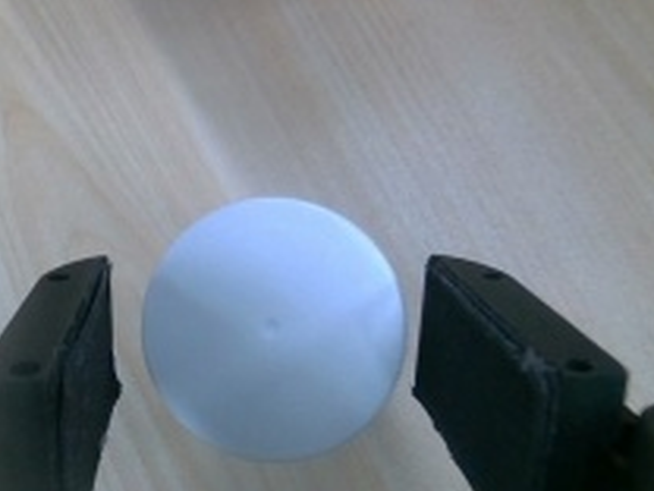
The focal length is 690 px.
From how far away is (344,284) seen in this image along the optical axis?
9.0 cm

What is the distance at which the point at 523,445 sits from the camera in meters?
0.08

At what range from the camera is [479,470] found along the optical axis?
8.8 centimetres

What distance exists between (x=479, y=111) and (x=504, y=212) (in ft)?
0.08

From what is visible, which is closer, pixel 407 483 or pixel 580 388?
pixel 580 388

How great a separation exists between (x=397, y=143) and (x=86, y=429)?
0.350 feet

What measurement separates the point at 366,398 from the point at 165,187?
0.261ft

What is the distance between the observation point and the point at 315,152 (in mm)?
164

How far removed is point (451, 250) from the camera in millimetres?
163

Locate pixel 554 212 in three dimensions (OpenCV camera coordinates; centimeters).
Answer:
(5.0, -0.7, 16.4)

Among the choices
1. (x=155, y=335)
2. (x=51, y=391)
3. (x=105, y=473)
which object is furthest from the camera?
(x=105, y=473)

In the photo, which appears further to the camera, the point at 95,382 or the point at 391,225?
the point at 391,225

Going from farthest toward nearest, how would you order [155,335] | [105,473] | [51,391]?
[105,473], [155,335], [51,391]

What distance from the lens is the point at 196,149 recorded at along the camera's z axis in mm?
163

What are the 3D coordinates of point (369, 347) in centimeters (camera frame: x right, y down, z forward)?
(0.5, 1.4, 9.3)

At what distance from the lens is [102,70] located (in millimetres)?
164

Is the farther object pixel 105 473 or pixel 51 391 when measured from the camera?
pixel 105 473

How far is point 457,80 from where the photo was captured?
167 mm

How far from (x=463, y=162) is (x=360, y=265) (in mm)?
82

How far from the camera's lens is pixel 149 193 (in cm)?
16.1

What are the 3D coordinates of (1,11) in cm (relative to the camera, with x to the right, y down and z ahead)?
(-8.3, -6.0, 16.5)

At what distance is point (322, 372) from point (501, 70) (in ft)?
0.33

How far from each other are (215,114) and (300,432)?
0.302 ft
